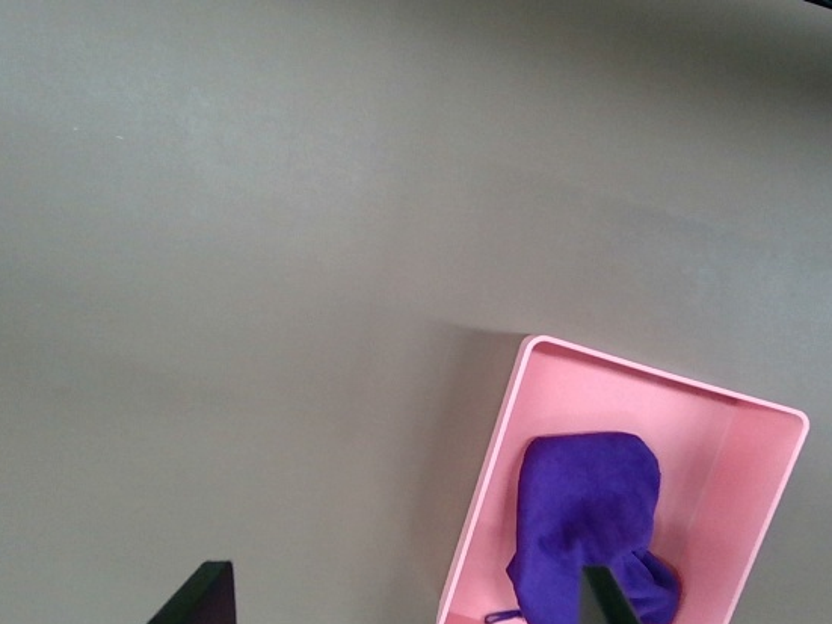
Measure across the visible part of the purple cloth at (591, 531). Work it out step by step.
True span ~ 13.4 cm
Edges: (517, 538), (651, 527)
Span in pixels = sqrt((651 - 517)**2 + (538 - 527)**2) = 134 px
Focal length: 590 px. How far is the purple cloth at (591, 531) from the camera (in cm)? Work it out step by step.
Depth = focal length * true span / span in pixels = 590 * 13.4 / 134 = 59.0 cm
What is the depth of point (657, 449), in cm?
58.1
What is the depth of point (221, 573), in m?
0.142
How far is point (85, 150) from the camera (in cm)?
53.5
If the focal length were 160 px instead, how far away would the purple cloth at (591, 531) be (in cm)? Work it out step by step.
Depth = focal length * true span / span in pixels = 160 * 13.4 / 134 = 16.0 cm
